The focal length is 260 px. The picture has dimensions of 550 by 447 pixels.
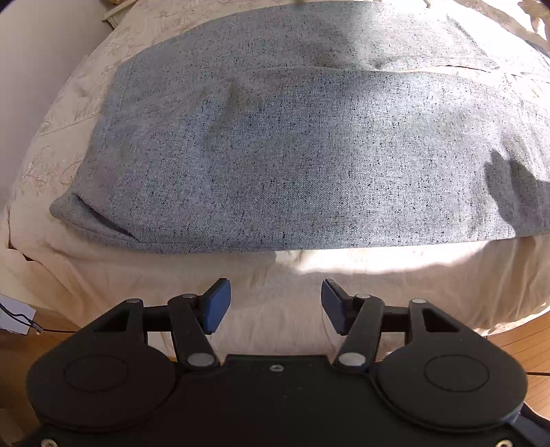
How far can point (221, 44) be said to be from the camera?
30.8cm

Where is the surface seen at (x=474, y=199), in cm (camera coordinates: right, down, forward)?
(17.3, -2.3, 17.6)

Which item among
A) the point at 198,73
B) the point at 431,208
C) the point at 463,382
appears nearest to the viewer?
the point at 463,382

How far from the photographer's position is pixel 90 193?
23.5 cm

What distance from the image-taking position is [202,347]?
0.214 ft

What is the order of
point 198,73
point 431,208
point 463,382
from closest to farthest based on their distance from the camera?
point 463,382 → point 431,208 → point 198,73

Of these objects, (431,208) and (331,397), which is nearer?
(331,397)

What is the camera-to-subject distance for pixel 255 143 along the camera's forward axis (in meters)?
0.234

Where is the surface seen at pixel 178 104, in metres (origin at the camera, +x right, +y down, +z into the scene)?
(-0.123, -0.148, 0.267)

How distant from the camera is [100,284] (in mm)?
260

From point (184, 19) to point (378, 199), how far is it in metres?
0.596

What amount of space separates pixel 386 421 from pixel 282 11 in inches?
19.02

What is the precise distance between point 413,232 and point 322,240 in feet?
0.250

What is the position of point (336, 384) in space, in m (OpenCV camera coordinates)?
(0.014, 0.038, 0.051)

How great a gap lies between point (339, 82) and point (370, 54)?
0.359ft

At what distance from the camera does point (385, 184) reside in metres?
0.197

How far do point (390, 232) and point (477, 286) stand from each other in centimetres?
10.6

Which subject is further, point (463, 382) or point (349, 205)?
point (349, 205)

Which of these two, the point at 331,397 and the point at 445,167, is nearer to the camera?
the point at 331,397

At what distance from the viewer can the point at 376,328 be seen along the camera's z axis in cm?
7.4

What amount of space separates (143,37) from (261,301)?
2.160 feet

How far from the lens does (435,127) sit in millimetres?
203

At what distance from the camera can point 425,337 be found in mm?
64
